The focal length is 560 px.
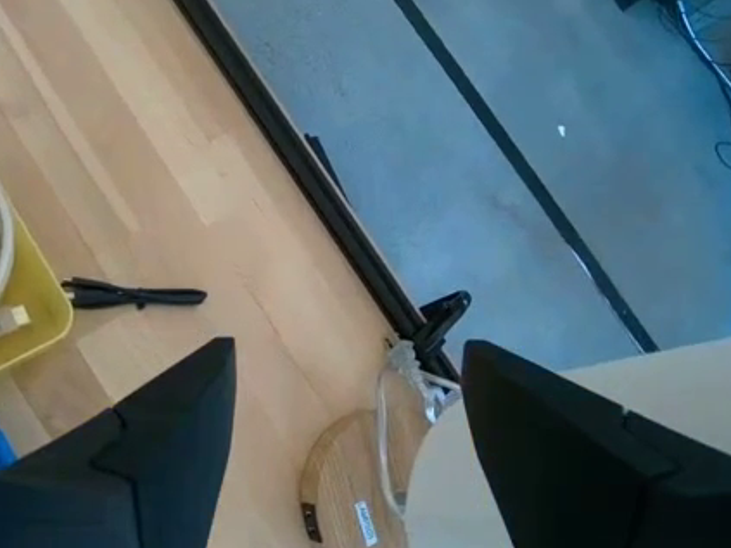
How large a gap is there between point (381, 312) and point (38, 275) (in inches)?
11.65

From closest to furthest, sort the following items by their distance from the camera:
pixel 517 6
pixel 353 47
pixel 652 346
pixel 353 47, pixel 652 346, pixel 517 6

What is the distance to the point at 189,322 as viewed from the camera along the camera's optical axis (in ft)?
1.47

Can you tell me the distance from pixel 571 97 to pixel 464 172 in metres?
0.66

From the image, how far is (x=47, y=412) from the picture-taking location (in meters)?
0.38

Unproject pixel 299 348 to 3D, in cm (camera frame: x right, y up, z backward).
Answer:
(-5.8, -6.5, -48.7)

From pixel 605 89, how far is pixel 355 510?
223.3cm

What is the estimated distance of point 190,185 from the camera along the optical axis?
479mm

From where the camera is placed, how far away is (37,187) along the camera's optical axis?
0.42 meters

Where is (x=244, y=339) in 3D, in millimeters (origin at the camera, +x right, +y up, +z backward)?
(-102, -55, -466)

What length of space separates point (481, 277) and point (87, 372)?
4.685 feet

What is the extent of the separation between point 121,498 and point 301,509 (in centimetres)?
43.0

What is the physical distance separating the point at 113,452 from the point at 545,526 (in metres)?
0.06

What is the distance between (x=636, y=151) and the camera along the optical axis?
7.351 ft

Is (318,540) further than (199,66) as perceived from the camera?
No

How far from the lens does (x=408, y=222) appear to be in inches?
64.82

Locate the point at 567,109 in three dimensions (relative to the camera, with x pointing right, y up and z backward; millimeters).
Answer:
(728, 598, -2122)

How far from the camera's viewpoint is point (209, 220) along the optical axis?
47.9cm

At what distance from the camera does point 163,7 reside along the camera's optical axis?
20.17 inches

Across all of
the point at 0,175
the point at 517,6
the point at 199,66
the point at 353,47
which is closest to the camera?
the point at 0,175

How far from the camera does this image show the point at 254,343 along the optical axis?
0.47m

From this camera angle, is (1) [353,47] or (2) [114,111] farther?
(1) [353,47]

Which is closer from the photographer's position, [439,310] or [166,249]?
[166,249]
